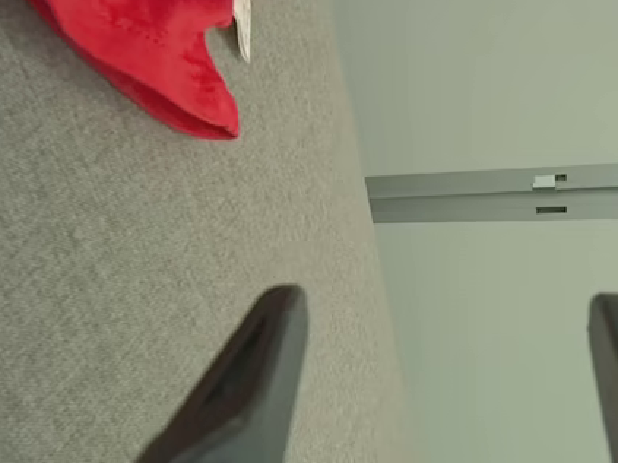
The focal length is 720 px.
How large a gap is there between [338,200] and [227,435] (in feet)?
0.964

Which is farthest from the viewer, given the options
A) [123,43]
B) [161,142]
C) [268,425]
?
[161,142]

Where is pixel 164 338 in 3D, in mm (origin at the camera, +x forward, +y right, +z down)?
(216, -41, 31)

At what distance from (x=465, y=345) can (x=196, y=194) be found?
0.689 meters

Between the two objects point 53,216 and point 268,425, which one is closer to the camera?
point 268,425

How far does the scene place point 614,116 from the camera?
0.679m

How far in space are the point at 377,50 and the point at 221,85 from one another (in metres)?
0.515

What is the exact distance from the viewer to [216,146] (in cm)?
25.1

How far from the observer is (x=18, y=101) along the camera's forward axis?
0.557ft

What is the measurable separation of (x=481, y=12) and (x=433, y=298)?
0.344 m

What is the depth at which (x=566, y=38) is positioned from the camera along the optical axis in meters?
0.646

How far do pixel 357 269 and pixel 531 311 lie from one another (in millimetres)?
484

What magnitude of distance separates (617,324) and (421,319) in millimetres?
785

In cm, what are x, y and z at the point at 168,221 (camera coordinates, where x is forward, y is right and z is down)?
(22.2, -4.1, -0.3)

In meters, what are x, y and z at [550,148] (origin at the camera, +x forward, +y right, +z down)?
(0.723, 0.250, -0.088)

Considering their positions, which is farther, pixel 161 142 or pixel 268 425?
pixel 161 142

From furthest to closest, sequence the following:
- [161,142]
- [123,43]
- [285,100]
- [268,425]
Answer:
[285,100], [161,142], [123,43], [268,425]

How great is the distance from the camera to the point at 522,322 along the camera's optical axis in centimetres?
83.4

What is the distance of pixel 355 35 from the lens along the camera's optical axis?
2.325ft

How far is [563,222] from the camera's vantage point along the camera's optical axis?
0.760 m

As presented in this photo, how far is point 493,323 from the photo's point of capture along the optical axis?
845mm

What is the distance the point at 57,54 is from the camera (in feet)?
0.594
